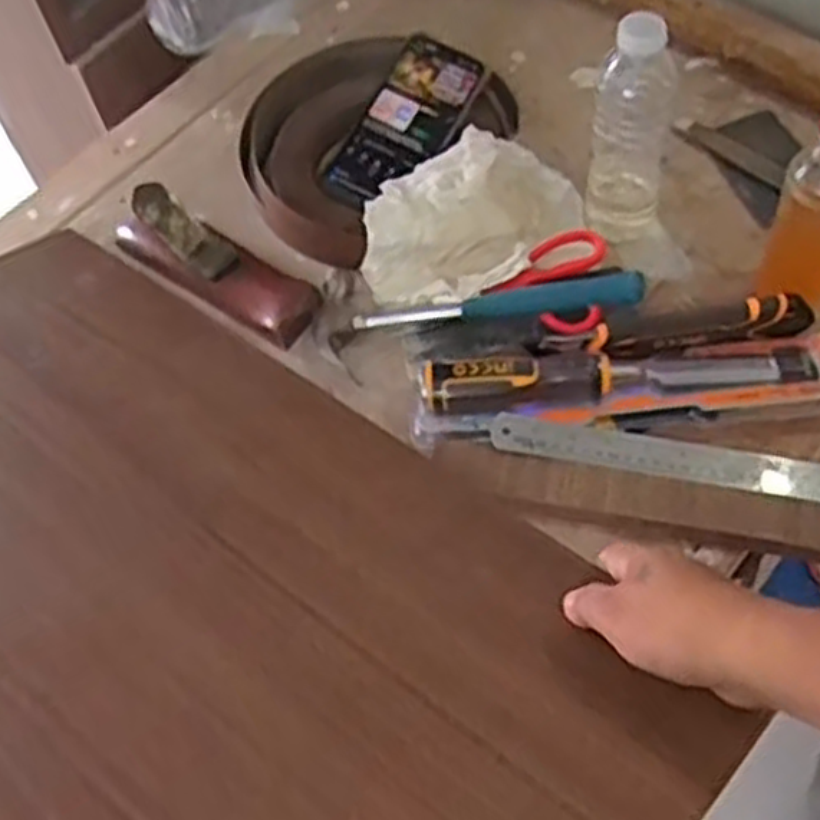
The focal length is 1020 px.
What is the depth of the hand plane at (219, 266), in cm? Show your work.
Opposite edges: (129, 199), (312, 322)
Real size ≈ 17.2 cm
Size in pixels = √((312 - 129)² + (322 - 199)²) = 220 px
Depth = focal length · real size / size in pixels = 1020 · 17.2 / 220 = 79.7 cm
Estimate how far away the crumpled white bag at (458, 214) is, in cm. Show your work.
Opposite edges: (373, 298), (561, 172)
Real size ≈ 17.9 cm
Size in pixels = √((561 - 373)² + (298 - 172)²) = 226 px
Depth = focal length · real size / size in pixels = 1020 · 17.9 / 226 = 80.8 cm
